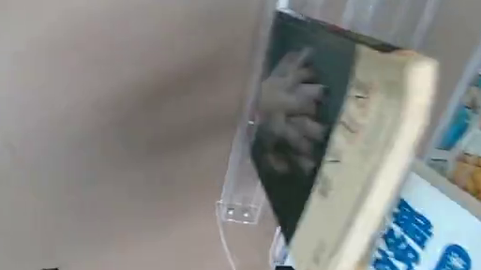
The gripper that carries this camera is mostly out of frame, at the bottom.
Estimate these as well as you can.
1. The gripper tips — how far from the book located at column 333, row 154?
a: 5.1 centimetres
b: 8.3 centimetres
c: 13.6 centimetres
c
